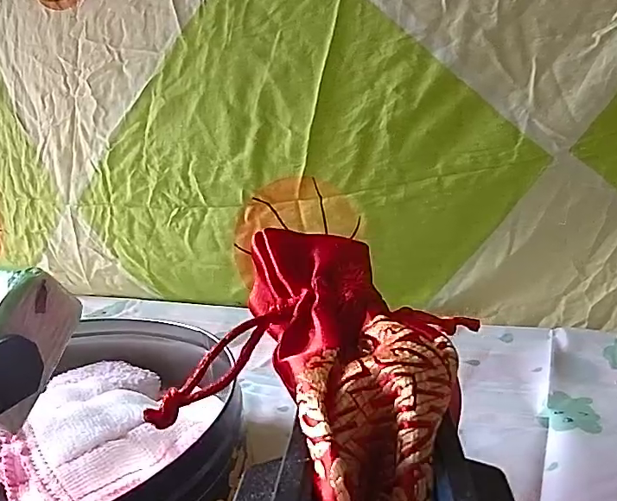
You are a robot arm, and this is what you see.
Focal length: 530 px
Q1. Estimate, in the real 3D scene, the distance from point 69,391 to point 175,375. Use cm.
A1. 11.1 centimetres

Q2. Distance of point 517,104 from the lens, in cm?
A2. 41.4 centimetres

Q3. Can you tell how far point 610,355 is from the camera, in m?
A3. 0.394 metres

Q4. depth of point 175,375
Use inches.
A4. 14.8 inches

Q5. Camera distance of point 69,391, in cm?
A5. 27.2 centimetres

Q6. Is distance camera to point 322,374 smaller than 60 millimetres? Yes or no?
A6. no

